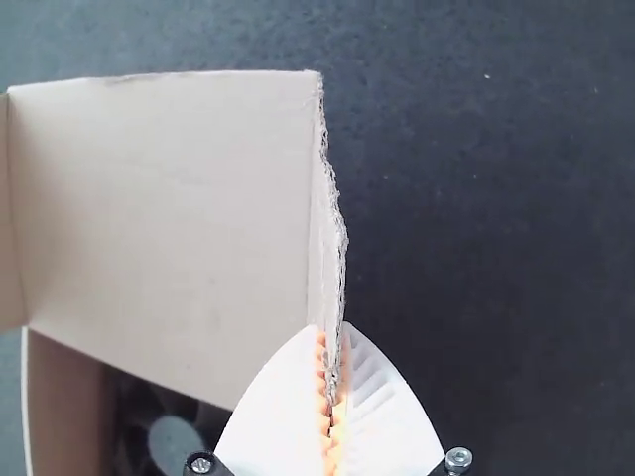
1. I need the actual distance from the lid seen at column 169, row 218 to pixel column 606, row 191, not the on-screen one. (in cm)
20.6
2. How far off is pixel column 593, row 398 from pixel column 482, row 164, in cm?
13.5
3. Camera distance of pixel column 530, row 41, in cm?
25.9
